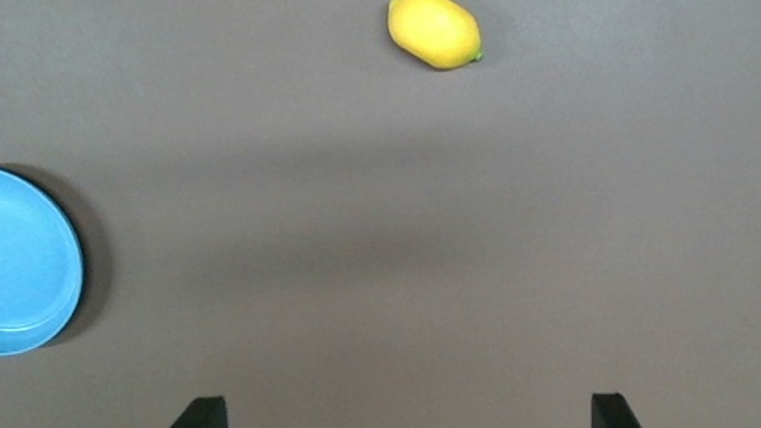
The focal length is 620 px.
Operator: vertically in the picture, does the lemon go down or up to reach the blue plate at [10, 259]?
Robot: down
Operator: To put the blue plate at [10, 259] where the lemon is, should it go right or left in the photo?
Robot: right
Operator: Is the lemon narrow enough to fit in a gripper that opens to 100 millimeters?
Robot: yes
